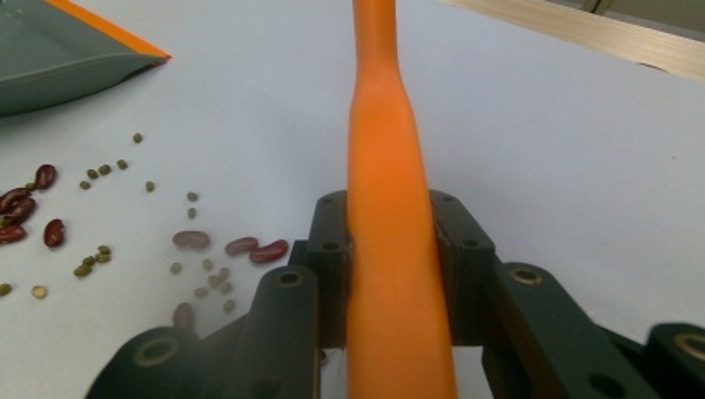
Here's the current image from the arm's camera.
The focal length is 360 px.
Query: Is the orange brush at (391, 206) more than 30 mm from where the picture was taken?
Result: yes
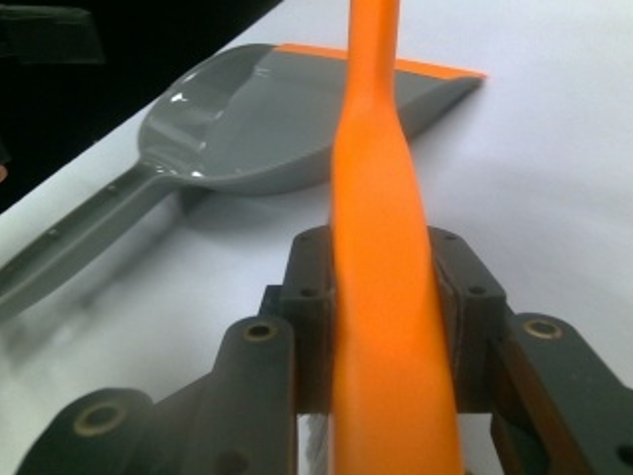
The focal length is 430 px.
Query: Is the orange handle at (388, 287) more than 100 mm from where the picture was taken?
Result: no
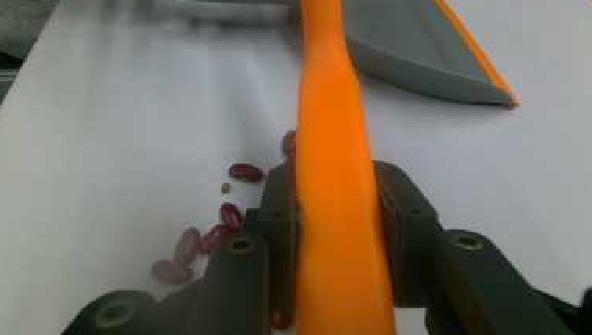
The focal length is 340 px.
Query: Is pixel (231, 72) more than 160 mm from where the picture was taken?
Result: yes
